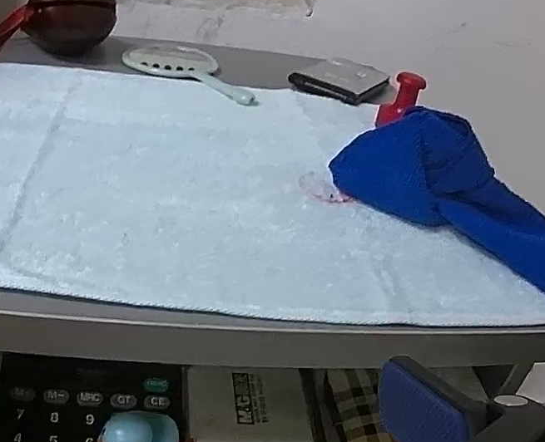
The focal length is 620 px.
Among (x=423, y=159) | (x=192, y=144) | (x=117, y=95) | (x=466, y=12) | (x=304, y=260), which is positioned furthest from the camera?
(x=466, y=12)

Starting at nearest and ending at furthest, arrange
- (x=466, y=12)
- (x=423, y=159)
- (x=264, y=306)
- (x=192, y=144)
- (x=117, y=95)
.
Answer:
(x=264, y=306) → (x=423, y=159) → (x=192, y=144) → (x=117, y=95) → (x=466, y=12)

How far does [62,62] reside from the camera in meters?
0.532

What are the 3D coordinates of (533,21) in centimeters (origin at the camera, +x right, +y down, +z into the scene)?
(33.4, -24.5, 70.6)

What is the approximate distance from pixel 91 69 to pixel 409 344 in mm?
375

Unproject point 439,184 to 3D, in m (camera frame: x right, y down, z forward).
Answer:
(0.102, -0.021, 0.369)

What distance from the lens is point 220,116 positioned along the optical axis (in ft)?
1.558

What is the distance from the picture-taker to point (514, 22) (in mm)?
708

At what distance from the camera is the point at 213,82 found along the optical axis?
1.744 ft

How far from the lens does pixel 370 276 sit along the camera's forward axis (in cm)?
32.8

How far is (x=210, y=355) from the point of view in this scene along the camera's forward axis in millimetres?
282

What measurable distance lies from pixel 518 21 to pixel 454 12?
88 millimetres

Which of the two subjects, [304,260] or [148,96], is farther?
[148,96]

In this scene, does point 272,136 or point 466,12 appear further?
point 466,12

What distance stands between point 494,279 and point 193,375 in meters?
0.199

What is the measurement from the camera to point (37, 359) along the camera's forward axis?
38.4 cm

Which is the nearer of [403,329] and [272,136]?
[403,329]

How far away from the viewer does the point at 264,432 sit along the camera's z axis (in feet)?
1.205

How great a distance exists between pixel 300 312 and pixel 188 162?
0.498 feet

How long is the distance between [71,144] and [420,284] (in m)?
0.235

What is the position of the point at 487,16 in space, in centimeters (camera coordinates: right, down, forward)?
(26.8, -24.6, 70.4)

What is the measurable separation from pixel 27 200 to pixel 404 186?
0.718 ft

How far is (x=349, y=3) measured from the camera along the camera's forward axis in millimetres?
697
